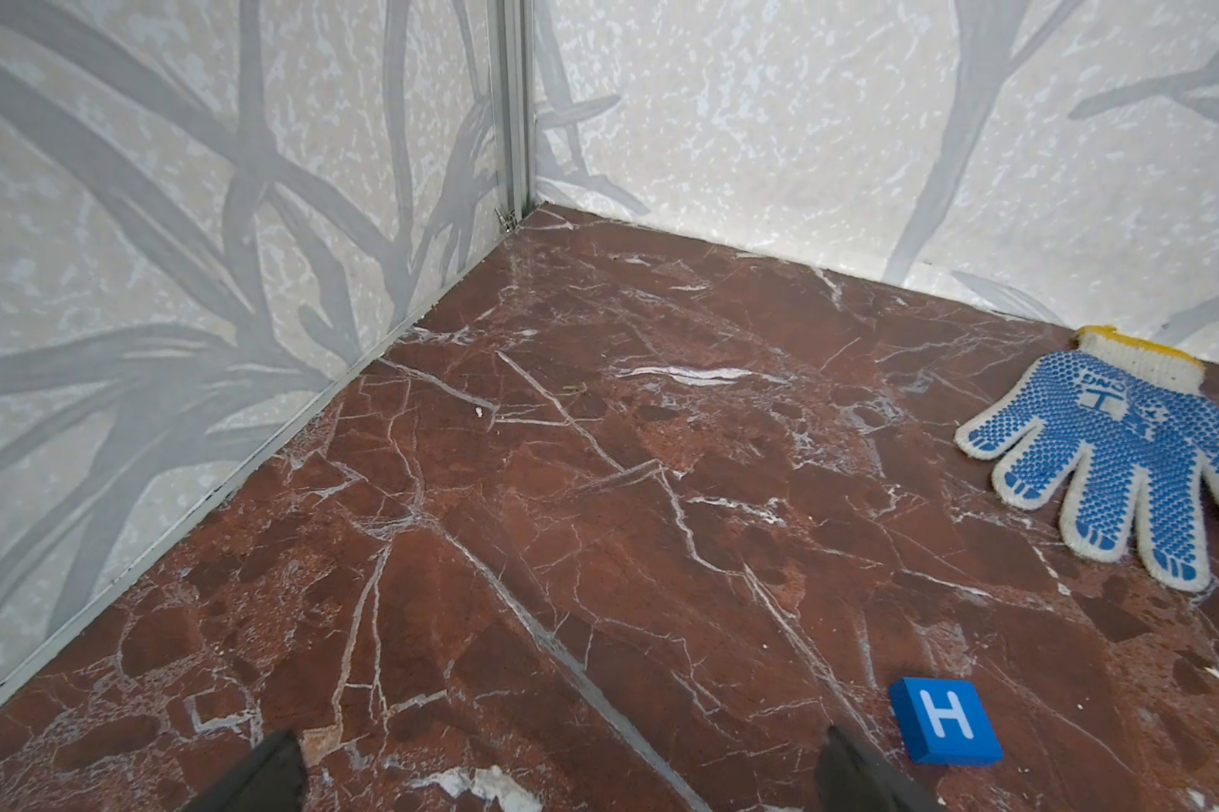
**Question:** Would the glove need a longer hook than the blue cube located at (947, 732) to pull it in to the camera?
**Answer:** yes

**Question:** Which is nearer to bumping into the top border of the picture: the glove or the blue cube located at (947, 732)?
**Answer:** the glove

